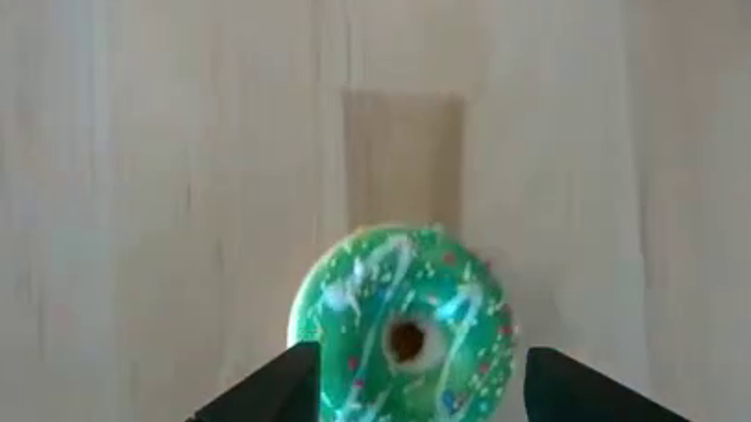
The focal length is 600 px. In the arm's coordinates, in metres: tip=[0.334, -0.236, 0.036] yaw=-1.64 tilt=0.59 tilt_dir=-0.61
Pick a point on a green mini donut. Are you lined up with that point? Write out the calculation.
Green mini donut: pixel (402, 334)
Going straight down, the gripper lands at: (410, 375)
Offset right in the image: about -0.002 m
Offset up in the image: about 0.008 m
Image right, in the arm's axes = (cos(yaw), sin(yaw)) = (cos(-1.64), sin(-1.64)) = (-0.069, -0.998)
Image up, in the arm's axes = (-sin(yaw), cos(yaw)) = (0.998, -0.069)
Move = offset right * image right + offset up * image up = -0.002 * (-0.069, -0.998) + 0.008 * (0.998, -0.069) = (0.008, 0.001) m
Target = tip + move = (0.334, -0.236) + (0.008, 0.001) = (0.342, -0.235) m
Length of the move = sqrt(0.008^2 + 0.001^2) = 0.008 m
Lined up (within 0.02 m)? 0.008 < 0.02, so yes
